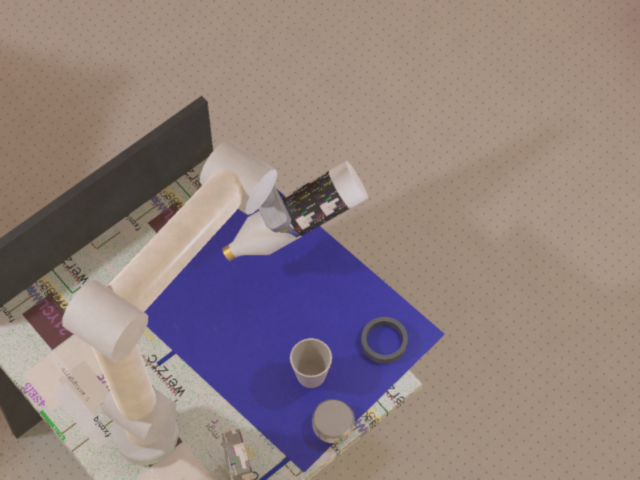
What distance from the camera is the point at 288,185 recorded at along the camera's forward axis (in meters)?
4.513

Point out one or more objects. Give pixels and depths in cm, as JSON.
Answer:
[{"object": "bottle", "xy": [302, 212], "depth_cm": 347.6}, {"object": "can", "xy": [333, 421], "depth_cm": 348.7}]

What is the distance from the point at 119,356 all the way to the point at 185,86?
1.807 meters

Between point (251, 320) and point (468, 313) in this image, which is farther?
point (468, 313)

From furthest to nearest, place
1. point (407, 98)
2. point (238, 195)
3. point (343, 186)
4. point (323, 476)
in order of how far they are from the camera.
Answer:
1. point (407, 98)
2. point (323, 476)
3. point (343, 186)
4. point (238, 195)

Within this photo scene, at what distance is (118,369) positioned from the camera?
306.4 cm

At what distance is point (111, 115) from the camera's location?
460.7cm

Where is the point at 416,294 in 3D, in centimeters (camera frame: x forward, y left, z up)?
(437.5, -24.3, -13.7)

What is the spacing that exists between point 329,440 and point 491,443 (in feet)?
2.692

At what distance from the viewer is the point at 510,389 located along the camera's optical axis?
167.78 inches

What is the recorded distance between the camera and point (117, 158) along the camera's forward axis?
354.5 cm

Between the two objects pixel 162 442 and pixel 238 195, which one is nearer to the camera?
pixel 238 195

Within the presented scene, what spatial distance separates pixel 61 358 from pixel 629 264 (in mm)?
1568

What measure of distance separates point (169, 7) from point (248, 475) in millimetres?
1826

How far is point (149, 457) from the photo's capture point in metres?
3.456

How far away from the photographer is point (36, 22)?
4737 millimetres

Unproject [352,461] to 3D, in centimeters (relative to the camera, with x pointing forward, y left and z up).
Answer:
(418.0, -7.8, -53.4)

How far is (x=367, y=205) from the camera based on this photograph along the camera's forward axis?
14.722ft
